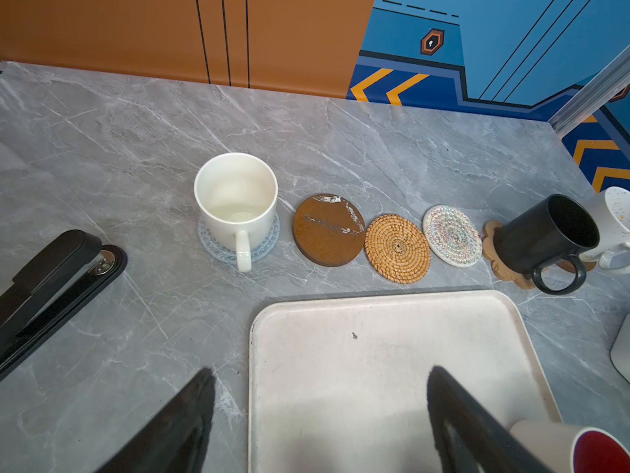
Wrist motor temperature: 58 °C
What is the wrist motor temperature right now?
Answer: The wrist motor temperature is 58 °C.
how far away is the black stapler near column 36, row 302 from the camera in this shot
Answer: 0.257 metres
From the camera's point of view, how much farther is the point near column 506, row 272 than the table near column 117, row 369?
Answer: 0.136 metres
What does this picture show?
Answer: It shows a grey marbled tabletop with several mugs, a row of coasters, a black stapler and a pale tray, seen between two dark gripper fingers.
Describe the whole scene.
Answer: A robot gripper is held over a grey marbled table with a pale tray in front of it. Behind the tray is a line of coasters, with a white mug on one and a black mug on another, and more mugs sit toward the right edge. A black stapler lies on the left, and orange and blue panels stand along the back.
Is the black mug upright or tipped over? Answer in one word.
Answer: Upright
